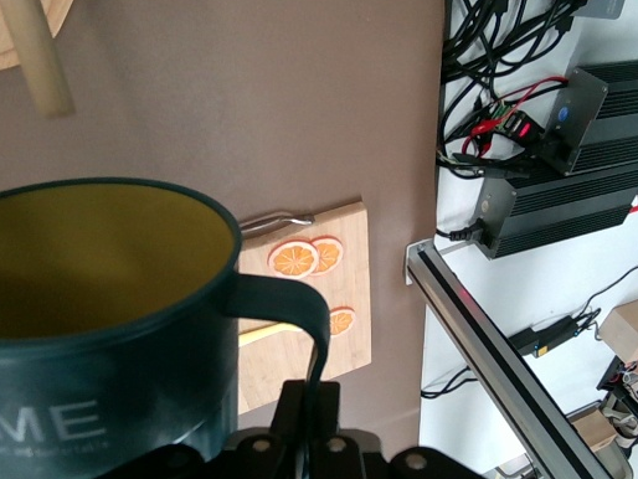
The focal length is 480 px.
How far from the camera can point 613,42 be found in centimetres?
54.5

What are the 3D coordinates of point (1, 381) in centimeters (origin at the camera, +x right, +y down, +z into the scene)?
(-6.3, 2.8, 9.8)

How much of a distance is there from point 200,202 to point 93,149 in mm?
298

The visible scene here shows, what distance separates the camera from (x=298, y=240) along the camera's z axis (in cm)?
53.3

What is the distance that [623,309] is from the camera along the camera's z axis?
1057 millimetres

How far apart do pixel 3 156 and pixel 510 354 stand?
516 mm

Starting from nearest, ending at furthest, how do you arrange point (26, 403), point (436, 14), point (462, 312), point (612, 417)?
point (26, 403)
point (436, 14)
point (462, 312)
point (612, 417)

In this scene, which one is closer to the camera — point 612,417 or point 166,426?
point 166,426

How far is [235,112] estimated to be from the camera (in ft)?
1.417

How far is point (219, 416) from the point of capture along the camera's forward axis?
0.142 metres

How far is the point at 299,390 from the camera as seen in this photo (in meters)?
0.153

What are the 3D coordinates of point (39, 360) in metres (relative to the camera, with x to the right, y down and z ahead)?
(-0.055, 0.024, 0.097)

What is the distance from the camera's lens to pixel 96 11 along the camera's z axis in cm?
34.6

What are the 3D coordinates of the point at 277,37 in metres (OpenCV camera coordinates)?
(-0.034, -0.168, 0.402)

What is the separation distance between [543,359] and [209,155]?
3.169 feet

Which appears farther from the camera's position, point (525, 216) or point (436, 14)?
point (525, 216)

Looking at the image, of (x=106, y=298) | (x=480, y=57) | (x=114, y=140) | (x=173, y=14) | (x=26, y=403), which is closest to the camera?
(x=26, y=403)

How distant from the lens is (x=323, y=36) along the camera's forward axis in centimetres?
41.5

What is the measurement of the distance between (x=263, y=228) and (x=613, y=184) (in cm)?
47.3

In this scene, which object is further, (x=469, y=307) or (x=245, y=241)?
(x=469, y=307)

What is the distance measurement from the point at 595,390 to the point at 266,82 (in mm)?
1476

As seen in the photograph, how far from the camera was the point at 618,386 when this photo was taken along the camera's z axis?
1.356 meters

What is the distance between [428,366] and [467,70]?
23.36 inches
